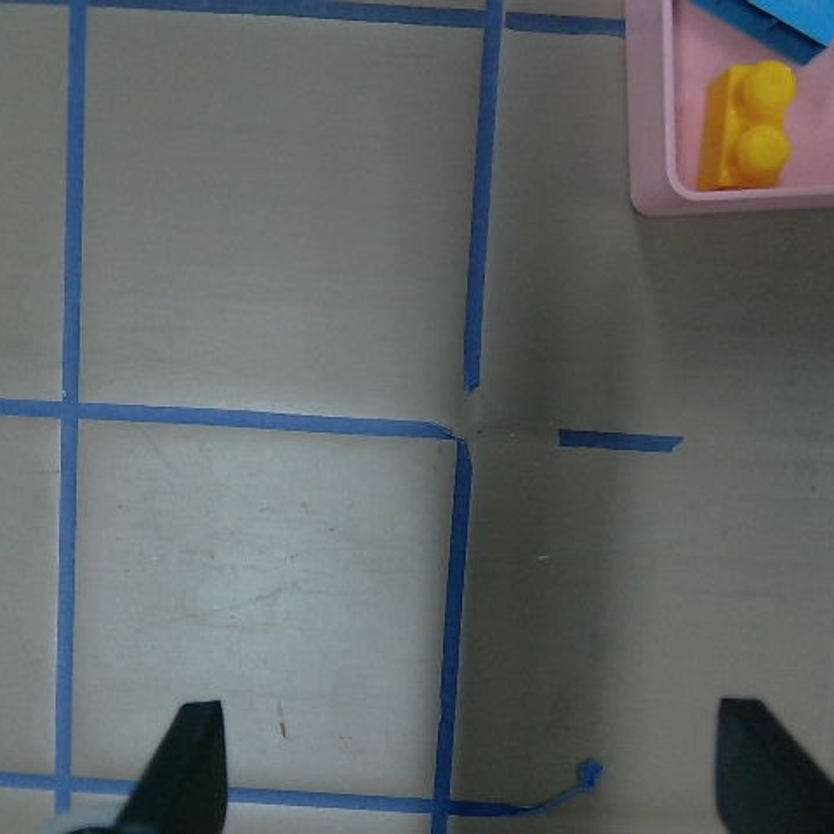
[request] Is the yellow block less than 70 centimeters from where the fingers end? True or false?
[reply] True.
